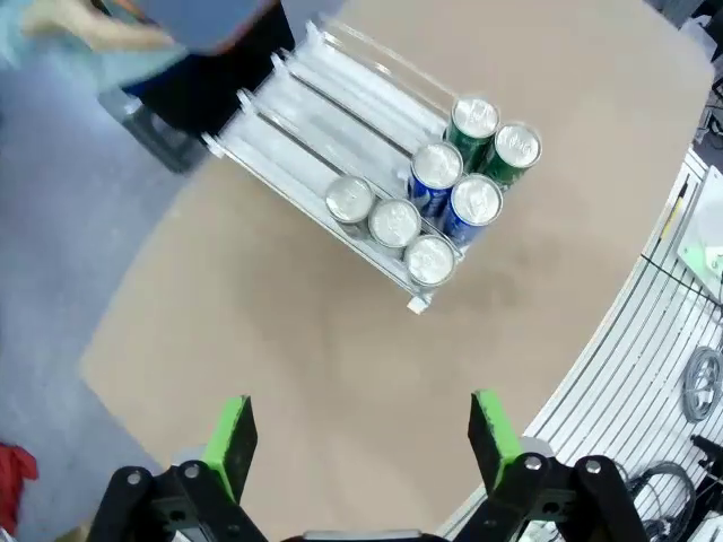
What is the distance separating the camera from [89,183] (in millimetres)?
1556

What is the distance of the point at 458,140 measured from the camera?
41.3 centimetres

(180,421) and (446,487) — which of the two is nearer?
(446,487)

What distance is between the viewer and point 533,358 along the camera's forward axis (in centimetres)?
51.0

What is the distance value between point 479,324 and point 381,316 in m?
0.131

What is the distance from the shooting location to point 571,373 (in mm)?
630

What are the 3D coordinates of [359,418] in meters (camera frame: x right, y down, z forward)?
(-0.004, 0.194, 0.525)

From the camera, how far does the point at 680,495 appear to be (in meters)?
0.573

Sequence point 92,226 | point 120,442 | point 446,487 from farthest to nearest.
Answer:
point 92,226, point 120,442, point 446,487

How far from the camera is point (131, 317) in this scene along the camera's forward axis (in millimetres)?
560

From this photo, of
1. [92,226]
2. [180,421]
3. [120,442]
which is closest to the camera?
[180,421]

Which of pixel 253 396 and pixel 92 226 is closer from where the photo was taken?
pixel 253 396

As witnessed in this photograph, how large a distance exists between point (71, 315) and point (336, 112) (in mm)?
1654

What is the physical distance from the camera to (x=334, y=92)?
54.7 cm

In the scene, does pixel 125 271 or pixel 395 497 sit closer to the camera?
pixel 395 497

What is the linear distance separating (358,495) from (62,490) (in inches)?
76.04

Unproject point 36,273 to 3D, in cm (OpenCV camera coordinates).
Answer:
(-159.9, -0.3, 153.7)

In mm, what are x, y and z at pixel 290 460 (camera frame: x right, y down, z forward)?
(-102, 263, 528)

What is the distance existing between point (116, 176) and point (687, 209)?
6.579ft

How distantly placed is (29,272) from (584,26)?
7.591 ft

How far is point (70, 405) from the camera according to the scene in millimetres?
1466

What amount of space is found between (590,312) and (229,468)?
537 mm

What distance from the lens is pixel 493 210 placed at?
0.387 meters
